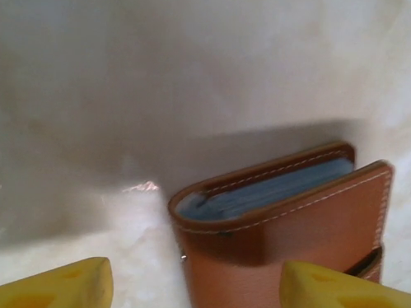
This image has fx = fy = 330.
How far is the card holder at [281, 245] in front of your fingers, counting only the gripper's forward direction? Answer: around 9 mm
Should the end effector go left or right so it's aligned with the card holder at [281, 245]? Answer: right
